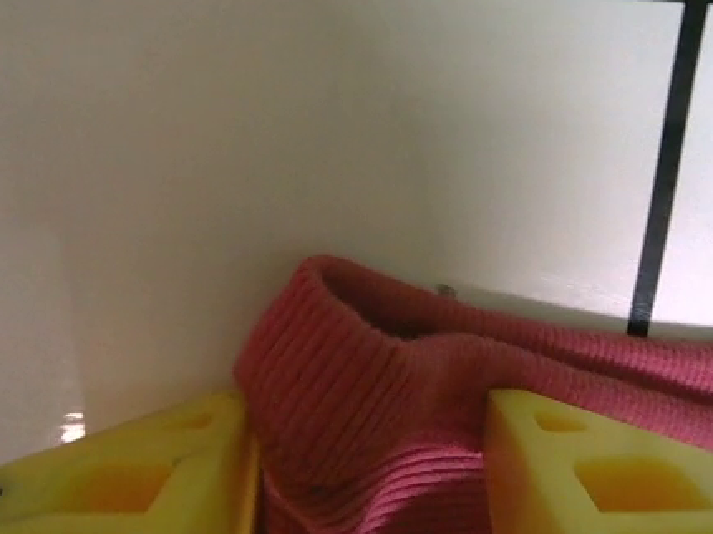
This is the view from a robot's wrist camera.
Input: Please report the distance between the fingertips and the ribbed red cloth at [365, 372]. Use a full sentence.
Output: The ribbed red cloth at [365, 372] lies roughly 1.6 centimeters from the fingertips.
